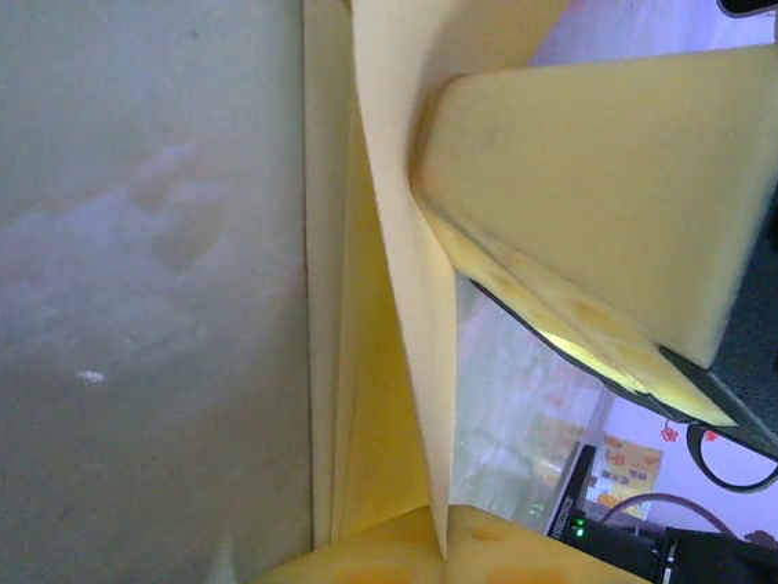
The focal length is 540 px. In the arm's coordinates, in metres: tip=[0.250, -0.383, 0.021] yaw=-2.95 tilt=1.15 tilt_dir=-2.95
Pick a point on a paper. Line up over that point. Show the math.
Paper: pixel (413, 44)
Going straight down, the gripper lands at: (408, 487)
Gap right in the image ≈ 0.000 m
Gap up in the image ≈ 0.071 m
Image right, in the arm's axes = (cos(yaw), sin(yaw)) = (cos(-2.95), sin(-2.95)) = (-0.982, -0.190)
Image up, in the arm's axes = (-sin(yaw), cos(yaw)) = (0.190, -0.982)
Move = gap right * image right + gap up * image up = 0.000 * (-0.982, -0.190) + 0.071 * (0.190, -0.982) = (0.013, -0.070) m
Goal = tip + move = (0.250, -0.383) + (0.013, -0.070) = (0.263, -0.453) m
Distance to move = sqrt(0.013^2 + (-0.070)^2) = 0.071 m
Lined up to begin with (within 0.02 m)? 0.071 >= 0.02, so no
